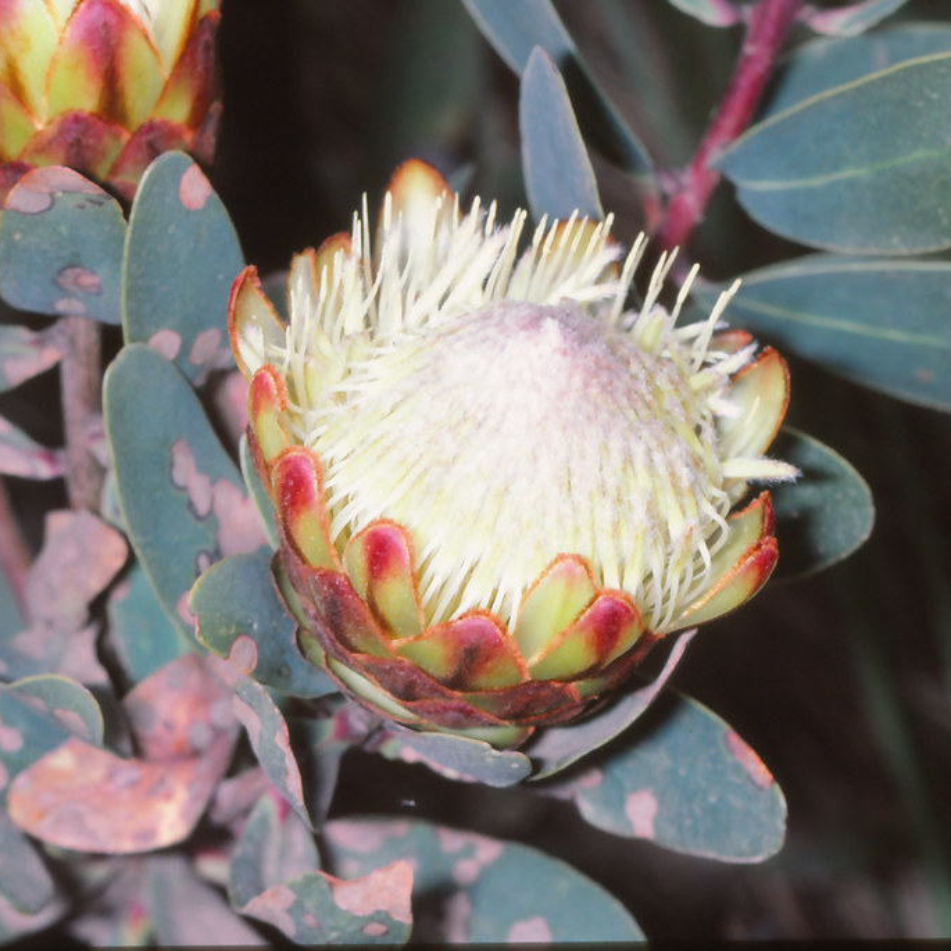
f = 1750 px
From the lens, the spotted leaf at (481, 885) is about 21.8 centimetres away.
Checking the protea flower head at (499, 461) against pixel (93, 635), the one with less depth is the protea flower head at (499, 461).
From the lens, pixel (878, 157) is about 22.0 centimetres away.
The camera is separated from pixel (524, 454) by 18.6 centimetres.
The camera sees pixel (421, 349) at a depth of 19.4 centimetres.
